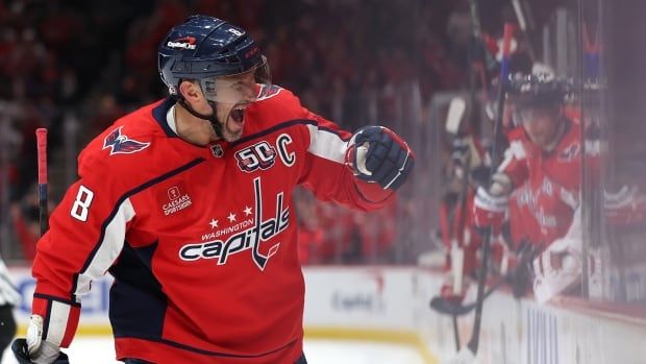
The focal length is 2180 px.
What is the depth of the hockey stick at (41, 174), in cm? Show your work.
Edges: (41, 127), (43, 234)
Real span ≈ 24.0 cm
Span in the image = √((43 − 41)² + (234 − 127)²) = 107 px
Depth = focal length × real span / span in the image = 2180 × 24.0 / 107 = 489.0 cm
